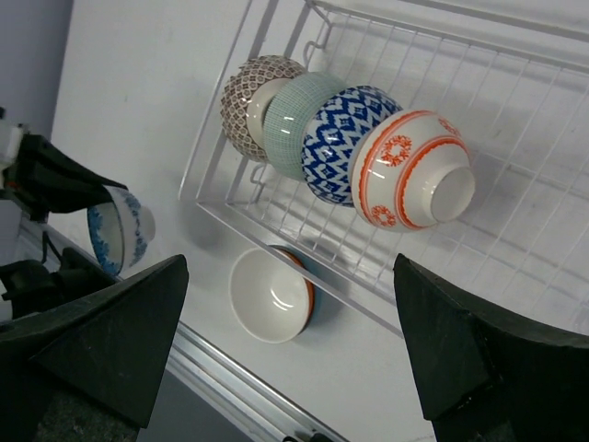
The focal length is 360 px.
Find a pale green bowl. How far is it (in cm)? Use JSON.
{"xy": [295, 105], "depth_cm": 32.3}
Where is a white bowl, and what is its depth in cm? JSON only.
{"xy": [411, 174], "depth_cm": 27.6}
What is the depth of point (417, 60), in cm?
39.8
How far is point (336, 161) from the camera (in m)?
0.305
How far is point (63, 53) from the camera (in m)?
0.748
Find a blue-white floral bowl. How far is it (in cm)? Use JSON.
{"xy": [121, 226], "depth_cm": 42.4}
